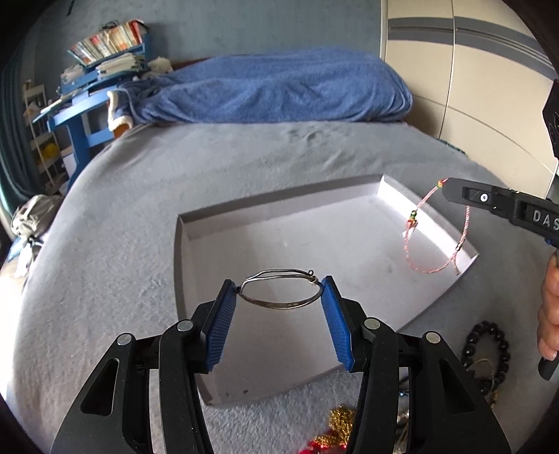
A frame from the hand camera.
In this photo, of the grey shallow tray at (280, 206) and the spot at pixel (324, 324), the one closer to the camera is the spot at pixel (324, 324).
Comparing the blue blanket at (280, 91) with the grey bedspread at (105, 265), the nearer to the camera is the grey bedspread.
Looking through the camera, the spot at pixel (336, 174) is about 380 millimetres away.
